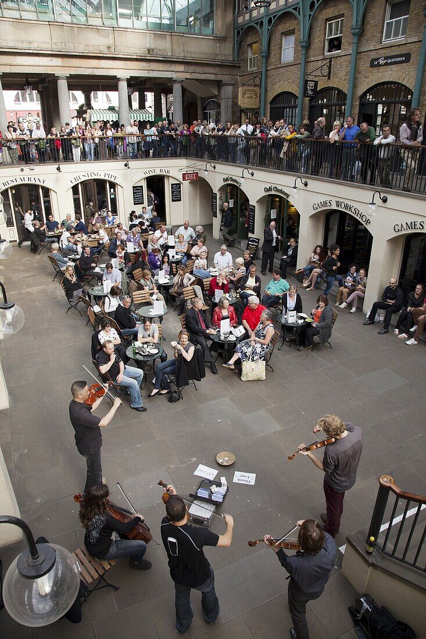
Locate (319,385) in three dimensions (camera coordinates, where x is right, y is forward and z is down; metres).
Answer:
(2.09, 8.84, 1.29)

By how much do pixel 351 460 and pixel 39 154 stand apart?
18.5 metres

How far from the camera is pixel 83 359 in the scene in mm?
9984

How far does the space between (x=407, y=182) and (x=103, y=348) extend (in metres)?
7.99

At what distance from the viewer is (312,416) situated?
7.89 m

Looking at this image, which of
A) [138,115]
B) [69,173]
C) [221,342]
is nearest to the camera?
[221,342]

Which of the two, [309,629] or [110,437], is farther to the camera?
[110,437]

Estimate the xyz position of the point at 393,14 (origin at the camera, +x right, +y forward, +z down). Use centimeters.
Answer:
(550, 1377, -929)

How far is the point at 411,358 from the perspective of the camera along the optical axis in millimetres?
9875

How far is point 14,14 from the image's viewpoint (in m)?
18.0

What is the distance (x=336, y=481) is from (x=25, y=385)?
21.3ft

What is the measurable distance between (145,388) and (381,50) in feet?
42.7

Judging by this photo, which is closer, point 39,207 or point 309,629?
point 309,629

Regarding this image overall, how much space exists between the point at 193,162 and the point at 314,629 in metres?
19.8

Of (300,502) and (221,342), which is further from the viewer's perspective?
(221,342)

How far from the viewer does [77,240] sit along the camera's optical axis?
637 inches

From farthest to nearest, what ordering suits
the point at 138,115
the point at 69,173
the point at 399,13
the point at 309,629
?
the point at 138,115 → the point at 69,173 → the point at 399,13 → the point at 309,629

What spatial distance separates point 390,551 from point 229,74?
22.7 m

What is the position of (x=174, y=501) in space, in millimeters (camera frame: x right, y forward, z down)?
(-321, 3785, 1524)

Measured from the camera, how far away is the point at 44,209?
2038 cm

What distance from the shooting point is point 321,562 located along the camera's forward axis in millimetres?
3809

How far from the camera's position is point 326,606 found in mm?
4742

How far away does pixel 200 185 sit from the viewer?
22.4 m
